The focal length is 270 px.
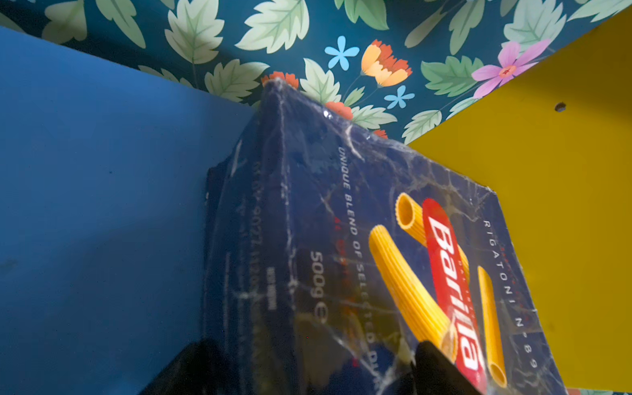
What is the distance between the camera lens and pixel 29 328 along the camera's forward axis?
0.279ft

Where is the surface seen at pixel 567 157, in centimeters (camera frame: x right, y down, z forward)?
(17.0, -2.5, 18.4)

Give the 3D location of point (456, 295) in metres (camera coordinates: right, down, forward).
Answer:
(0.068, 0.044, 0.131)

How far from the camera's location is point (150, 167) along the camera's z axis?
125 mm

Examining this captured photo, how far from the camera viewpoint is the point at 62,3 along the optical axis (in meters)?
0.211

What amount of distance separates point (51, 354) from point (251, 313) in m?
0.071

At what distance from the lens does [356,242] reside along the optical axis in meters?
0.100

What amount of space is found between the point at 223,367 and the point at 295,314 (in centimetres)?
2.9

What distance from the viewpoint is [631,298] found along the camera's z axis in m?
0.158

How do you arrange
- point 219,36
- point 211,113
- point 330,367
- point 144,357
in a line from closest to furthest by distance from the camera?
point 330,367, point 144,357, point 211,113, point 219,36

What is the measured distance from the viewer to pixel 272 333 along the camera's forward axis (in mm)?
71

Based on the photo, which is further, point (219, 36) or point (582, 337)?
point (219, 36)

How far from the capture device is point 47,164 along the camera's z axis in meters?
0.102

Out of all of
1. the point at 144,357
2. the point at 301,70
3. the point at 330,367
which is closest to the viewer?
the point at 330,367

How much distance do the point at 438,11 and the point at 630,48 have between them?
13.4 cm

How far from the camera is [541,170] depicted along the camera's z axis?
195mm

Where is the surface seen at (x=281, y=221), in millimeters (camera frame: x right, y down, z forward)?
(-11, 7, 81)

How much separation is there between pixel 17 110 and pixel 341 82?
10.20 inches

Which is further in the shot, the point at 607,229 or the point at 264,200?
the point at 607,229

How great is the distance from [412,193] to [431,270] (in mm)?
37

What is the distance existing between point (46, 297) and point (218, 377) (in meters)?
0.066

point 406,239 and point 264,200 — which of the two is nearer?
point 264,200

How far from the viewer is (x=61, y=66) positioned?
117mm
